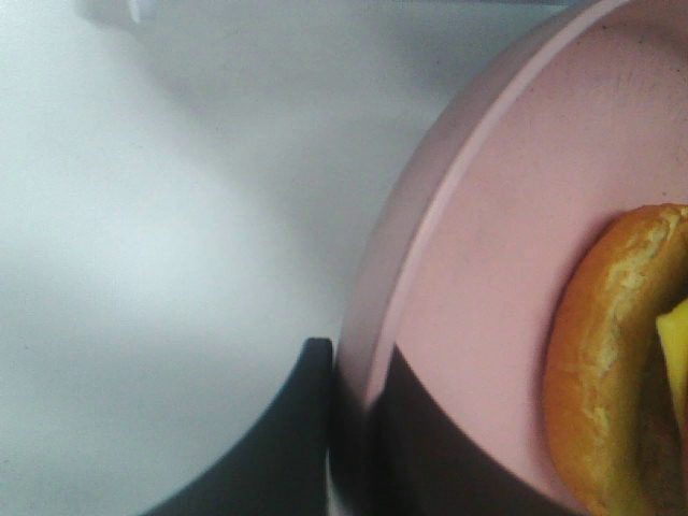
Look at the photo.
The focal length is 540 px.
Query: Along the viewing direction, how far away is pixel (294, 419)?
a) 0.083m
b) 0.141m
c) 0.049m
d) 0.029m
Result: a)
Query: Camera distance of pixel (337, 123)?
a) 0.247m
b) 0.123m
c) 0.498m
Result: a)
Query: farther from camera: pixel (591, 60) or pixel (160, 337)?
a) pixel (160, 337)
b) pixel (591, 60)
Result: a)
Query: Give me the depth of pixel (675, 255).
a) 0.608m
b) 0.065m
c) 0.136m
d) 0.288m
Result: c)
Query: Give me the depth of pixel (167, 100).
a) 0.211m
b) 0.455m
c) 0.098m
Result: a)
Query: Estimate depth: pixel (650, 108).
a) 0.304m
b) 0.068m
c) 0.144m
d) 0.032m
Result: c)
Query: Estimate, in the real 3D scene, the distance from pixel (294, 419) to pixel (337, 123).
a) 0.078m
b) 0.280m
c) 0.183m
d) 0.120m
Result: c)
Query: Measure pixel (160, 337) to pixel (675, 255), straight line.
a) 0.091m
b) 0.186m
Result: b)
